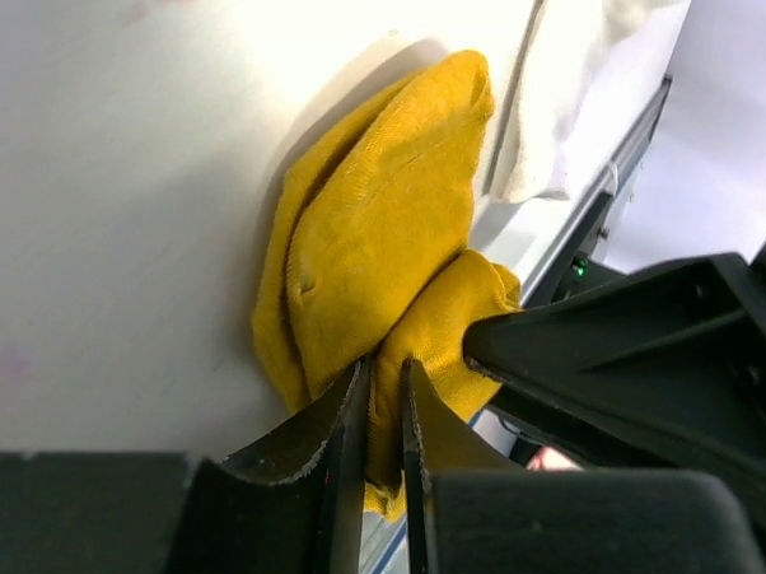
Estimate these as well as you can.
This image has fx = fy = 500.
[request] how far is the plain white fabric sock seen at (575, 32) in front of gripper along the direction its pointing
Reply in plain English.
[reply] The plain white fabric sock seen at (575, 32) is 0.110 m ahead.
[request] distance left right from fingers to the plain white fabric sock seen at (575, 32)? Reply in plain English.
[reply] About 0.066 m to the right.
